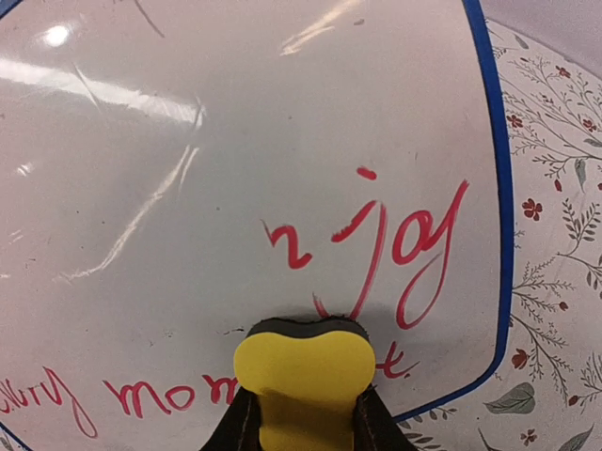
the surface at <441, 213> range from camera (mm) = 89
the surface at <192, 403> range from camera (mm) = 109
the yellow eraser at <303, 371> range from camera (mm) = 79
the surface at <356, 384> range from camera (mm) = 78
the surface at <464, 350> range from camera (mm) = 113
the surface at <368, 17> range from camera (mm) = 68
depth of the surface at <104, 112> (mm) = 69
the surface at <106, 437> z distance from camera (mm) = 116
